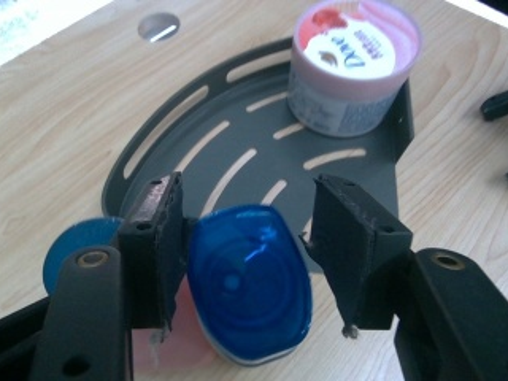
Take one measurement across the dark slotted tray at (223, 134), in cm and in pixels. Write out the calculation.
True span: about 21.3 cm
Edges: (146, 122), (405, 146)
Span in pixels = sqrt((405 - 146)^2 + (146 - 122)^2) = 260 px
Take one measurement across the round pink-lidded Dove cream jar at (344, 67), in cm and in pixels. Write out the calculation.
True span: about 8.7 cm
Edges: (290, 63), (409, 73)
Span in pixels = sqrt((409 - 290)^2 + (73 - 63)^2) = 119 px
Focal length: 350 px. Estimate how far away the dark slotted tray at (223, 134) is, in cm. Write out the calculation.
Depth = focal length * true span / span in pixels = 350 * 21.3 / 260 = 28.7 cm
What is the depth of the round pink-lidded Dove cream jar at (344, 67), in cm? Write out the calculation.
Depth = focal length * true span / span in pixels = 350 * 8.7 / 119 = 25.6 cm
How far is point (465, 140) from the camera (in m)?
0.298
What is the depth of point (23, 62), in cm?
38.8
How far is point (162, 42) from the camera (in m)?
0.385
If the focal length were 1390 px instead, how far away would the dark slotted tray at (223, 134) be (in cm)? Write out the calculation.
Depth = focal length * true span / span in pixels = 1390 * 21.3 / 260 = 113.9 cm
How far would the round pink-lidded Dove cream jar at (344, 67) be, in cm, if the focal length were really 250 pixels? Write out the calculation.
Depth = focal length * true span / span in pixels = 250 * 8.7 / 119 = 18.3 cm
